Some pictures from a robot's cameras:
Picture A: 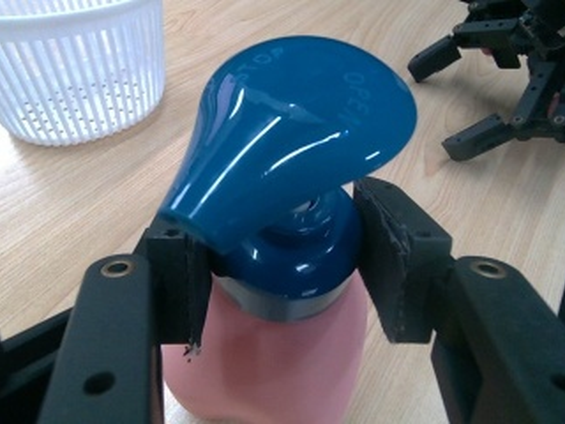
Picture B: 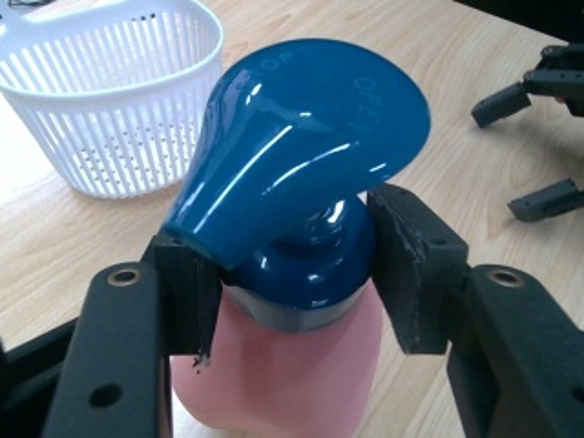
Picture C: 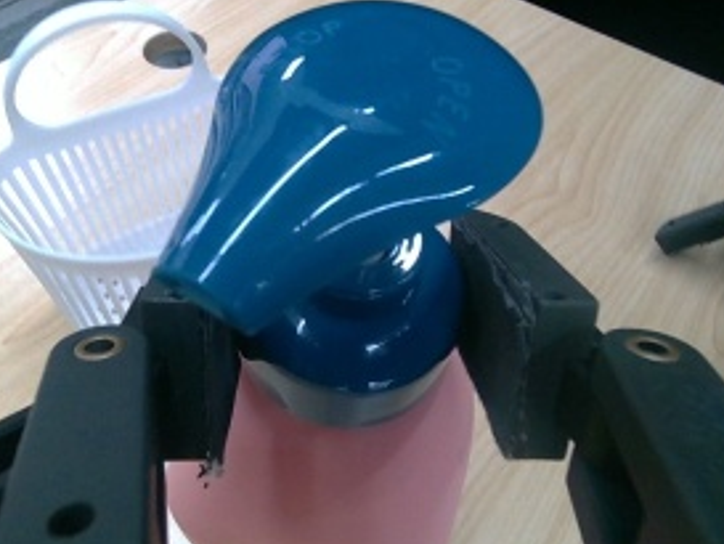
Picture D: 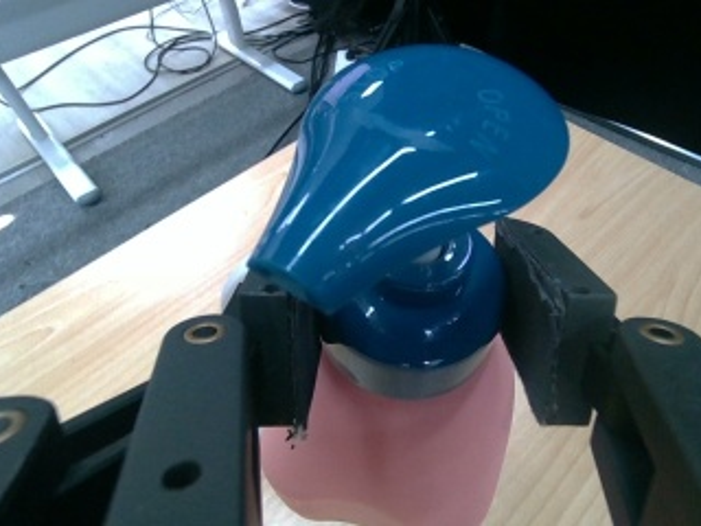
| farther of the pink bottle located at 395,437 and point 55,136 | point 55,136 |
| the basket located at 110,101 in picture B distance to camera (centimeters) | 20.4 |
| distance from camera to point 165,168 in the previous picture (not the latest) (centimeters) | 28.8 |
